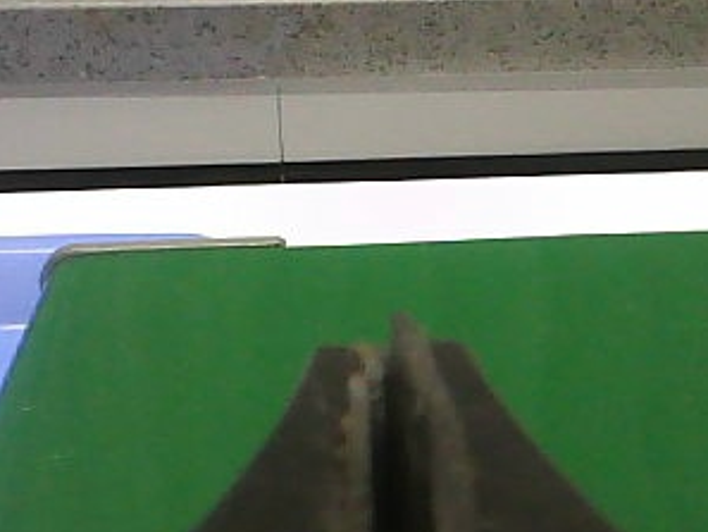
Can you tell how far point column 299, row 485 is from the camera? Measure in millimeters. That's 87 millimeters.
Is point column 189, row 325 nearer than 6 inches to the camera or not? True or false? False.
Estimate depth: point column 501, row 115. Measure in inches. Around 23 inches.
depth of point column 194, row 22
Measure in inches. It's about 21 inches away.
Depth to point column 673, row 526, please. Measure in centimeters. Estimated at 28 centimeters.
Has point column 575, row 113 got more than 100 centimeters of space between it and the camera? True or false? False.
